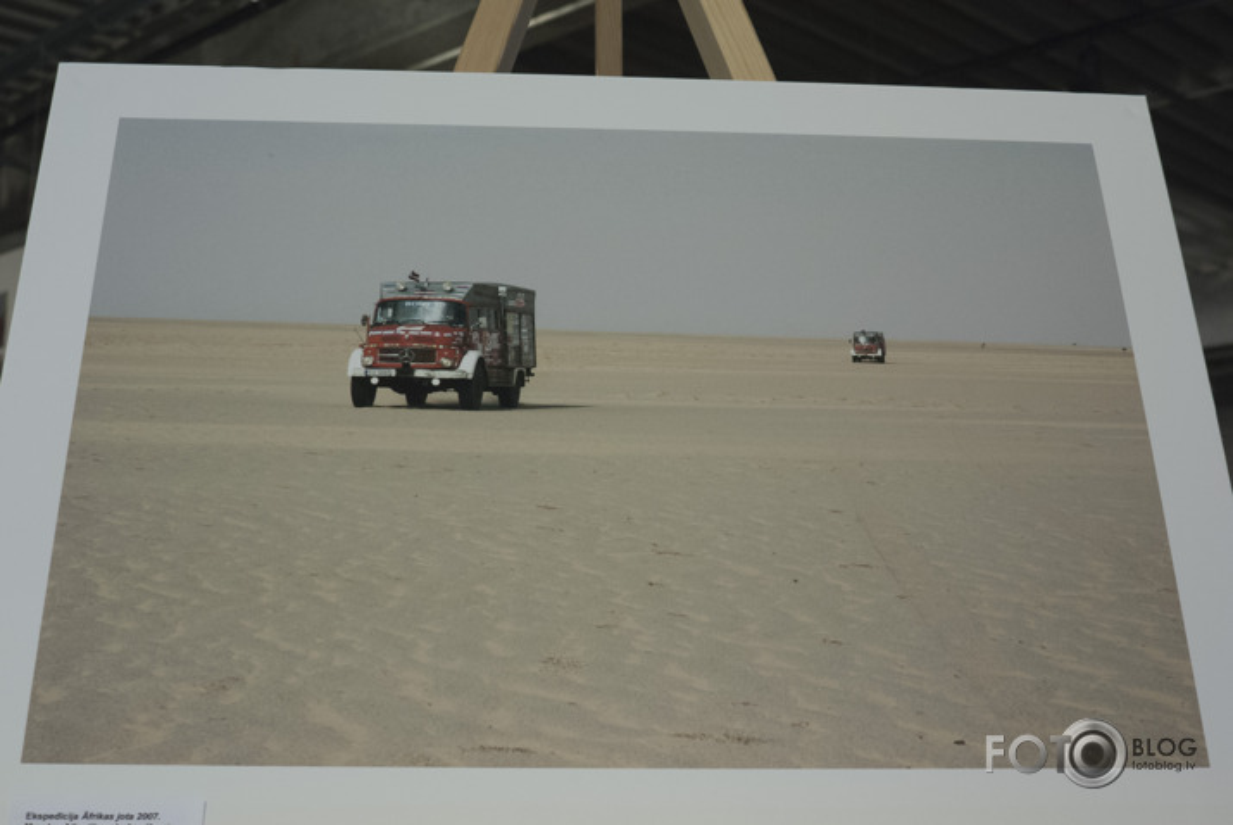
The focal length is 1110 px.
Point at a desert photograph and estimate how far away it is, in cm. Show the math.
Location: (609, 466)
Edges: (66, 466), (1144, 458)
Size in the image = sqrt((1144 - 66)^2 + (466 - 458)^2) = 1078 px
Physical size: about 59.0 cm
Distance = focal length * physical size / size in the image = 1110 * 59.0 / 1078 = 60.8 cm
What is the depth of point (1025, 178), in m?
0.68
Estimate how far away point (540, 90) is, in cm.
66.0
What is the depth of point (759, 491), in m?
0.61
